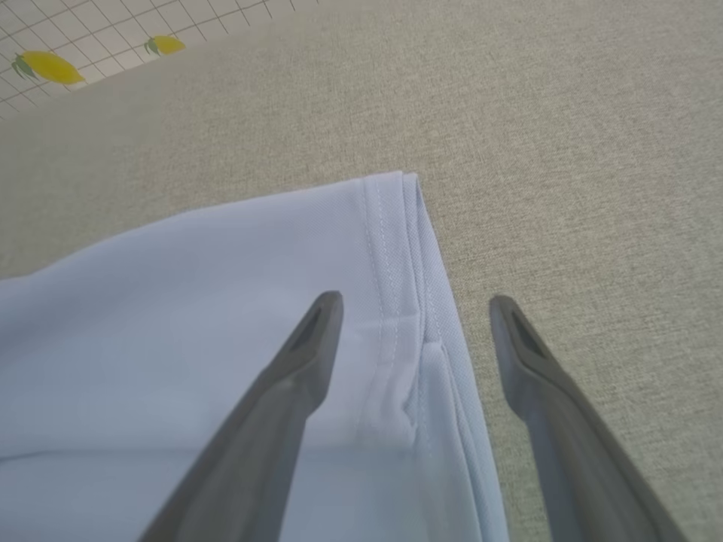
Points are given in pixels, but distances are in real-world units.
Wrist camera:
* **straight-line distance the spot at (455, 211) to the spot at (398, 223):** 3.0 cm
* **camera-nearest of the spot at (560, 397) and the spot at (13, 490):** the spot at (560, 397)
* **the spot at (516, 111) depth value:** 18.5 cm
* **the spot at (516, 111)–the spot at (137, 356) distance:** 21.6 cm
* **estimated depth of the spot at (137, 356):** 17.6 cm
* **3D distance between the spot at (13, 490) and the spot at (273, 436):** 17.5 cm
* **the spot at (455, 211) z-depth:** 16.7 cm
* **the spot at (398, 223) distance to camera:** 15.8 cm
